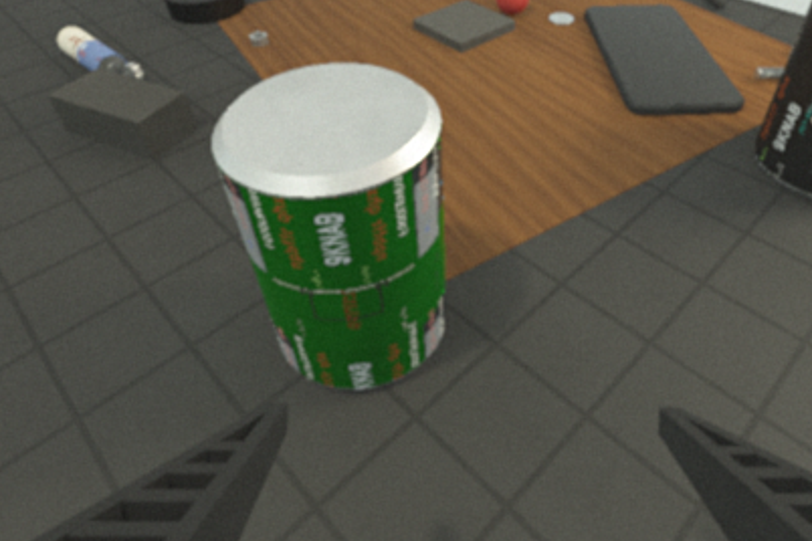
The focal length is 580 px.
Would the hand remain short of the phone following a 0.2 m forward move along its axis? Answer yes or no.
Yes.
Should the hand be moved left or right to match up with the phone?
Right.
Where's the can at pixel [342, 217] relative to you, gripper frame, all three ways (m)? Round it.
Left 0.04 m, up 0.04 m, forward 0.05 m.
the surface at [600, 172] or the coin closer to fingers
The surface at [600, 172].
